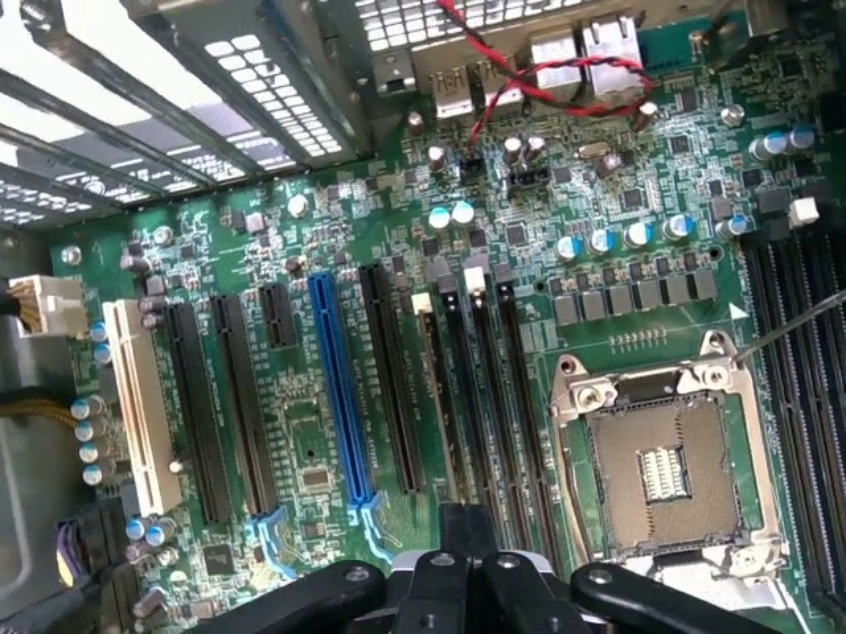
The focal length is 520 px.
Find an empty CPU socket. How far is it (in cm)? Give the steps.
Location: (660, 461)
Opposite edges: (652, 403), (676, 549)
Span in pixels = sqrt((676 - 652)^2 + (549 - 403)^2) = 148 px
Physical span: about 5.7 cm
Depth = focal length * physical span / span in pixels = 520 * 5.7 / 148 = 20.0 cm
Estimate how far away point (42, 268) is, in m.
0.220
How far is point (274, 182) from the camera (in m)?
0.212
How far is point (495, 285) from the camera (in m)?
0.204
